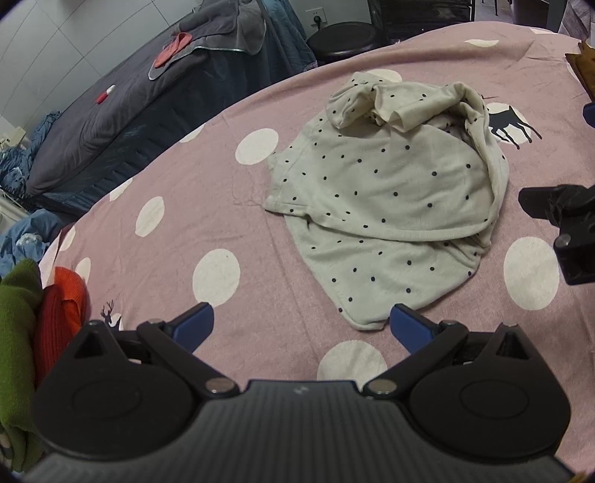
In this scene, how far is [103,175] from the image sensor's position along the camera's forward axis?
2.900 ft

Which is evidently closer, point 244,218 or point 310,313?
point 310,313

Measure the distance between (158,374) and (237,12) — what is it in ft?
2.637

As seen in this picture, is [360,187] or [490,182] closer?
[490,182]

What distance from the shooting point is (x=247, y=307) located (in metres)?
0.262

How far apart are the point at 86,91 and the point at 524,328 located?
1.834m

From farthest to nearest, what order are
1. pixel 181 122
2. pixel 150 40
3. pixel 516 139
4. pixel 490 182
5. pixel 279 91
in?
1. pixel 150 40
2. pixel 181 122
3. pixel 279 91
4. pixel 516 139
5. pixel 490 182

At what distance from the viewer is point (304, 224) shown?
27.4 cm

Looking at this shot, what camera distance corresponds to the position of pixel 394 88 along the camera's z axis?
0.225 metres

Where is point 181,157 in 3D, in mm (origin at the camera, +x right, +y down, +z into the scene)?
(-192, -133, 402)

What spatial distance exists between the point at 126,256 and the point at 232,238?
194 mm

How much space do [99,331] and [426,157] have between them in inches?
9.43

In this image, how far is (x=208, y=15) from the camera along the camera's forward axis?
0.545m

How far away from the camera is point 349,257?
24.8 cm

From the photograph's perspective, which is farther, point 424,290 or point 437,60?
point 437,60

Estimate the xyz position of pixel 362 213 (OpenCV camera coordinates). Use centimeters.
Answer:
(5.9, -2.6, 25.5)

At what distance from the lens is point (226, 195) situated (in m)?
0.330

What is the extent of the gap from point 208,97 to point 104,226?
1.555 ft

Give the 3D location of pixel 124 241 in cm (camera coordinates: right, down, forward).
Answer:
(-27.7, 0.2, 36.9)

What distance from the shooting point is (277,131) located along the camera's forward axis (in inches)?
13.65

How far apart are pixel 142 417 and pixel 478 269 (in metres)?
0.247

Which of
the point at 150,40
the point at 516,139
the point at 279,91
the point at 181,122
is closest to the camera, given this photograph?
the point at 516,139

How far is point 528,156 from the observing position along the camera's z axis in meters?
0.207
